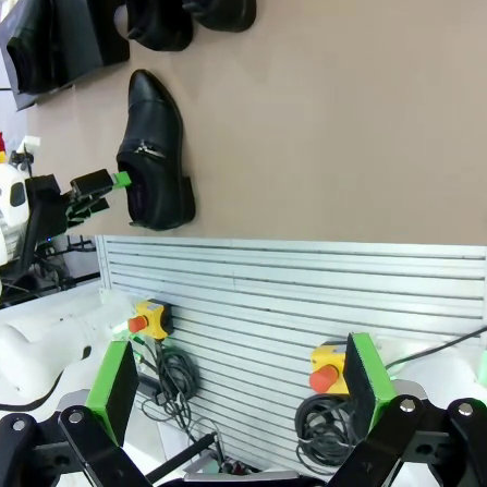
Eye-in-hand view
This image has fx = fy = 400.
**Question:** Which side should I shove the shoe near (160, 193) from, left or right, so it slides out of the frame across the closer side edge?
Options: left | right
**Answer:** right

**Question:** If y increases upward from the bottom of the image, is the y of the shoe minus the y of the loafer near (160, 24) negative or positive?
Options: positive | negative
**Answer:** negative

